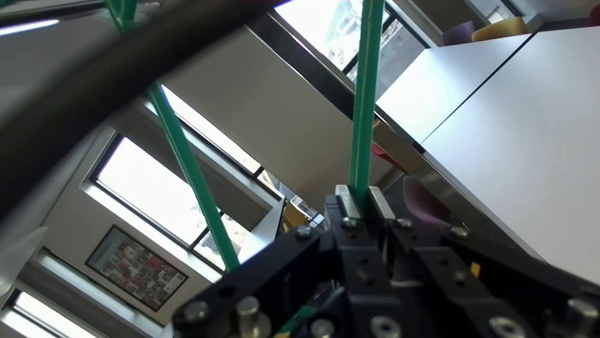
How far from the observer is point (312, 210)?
3842mm

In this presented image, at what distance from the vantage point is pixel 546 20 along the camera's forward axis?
2961 millimetres

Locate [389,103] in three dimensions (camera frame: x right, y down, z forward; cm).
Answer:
(77.8, -53.5, 264.2)

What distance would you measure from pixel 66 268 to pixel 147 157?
1.945 meters

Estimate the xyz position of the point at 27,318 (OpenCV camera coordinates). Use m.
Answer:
(-3.577, 2.006, 4.301)

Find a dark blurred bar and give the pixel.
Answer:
(117, 70)

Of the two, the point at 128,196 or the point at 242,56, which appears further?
the point at 128,196

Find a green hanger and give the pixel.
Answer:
(365, 103)

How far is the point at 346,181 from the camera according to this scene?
3.637m

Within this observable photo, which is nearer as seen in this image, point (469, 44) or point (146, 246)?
point (469, 44)

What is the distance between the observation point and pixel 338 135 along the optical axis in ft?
11.414

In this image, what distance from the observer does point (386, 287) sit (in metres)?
0.086

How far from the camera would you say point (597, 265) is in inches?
26.52

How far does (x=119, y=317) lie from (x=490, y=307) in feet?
17.143

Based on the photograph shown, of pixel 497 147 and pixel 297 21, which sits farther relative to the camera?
pixel 297 21

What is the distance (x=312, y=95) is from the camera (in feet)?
11.024

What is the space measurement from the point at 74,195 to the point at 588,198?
467.5 cm

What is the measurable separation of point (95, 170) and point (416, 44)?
404.5 cm

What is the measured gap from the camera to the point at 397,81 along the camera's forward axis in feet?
9.586
